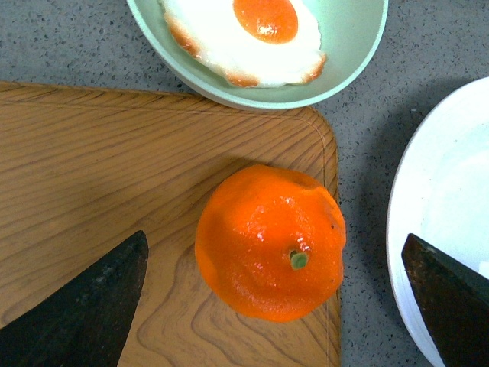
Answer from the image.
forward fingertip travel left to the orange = 1.7 centimeters
